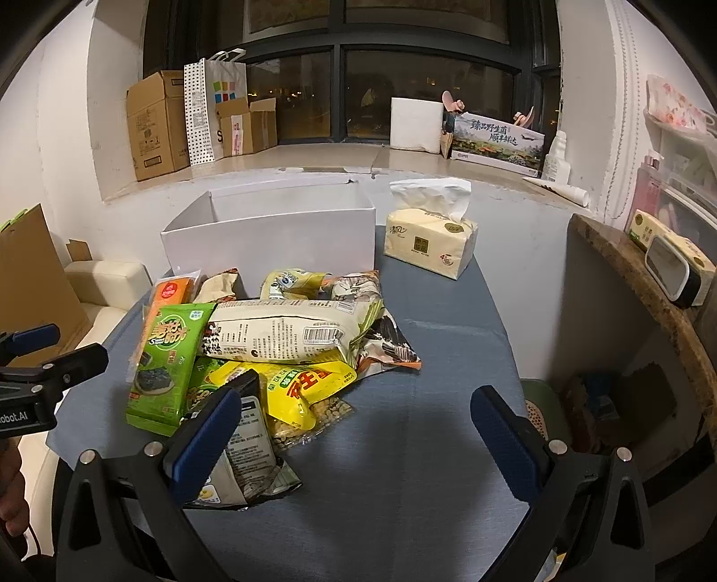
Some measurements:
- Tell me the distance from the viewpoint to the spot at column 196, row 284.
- 31.4cm
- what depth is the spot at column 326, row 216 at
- 31.6cm
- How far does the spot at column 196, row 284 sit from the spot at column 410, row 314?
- 28.1cm
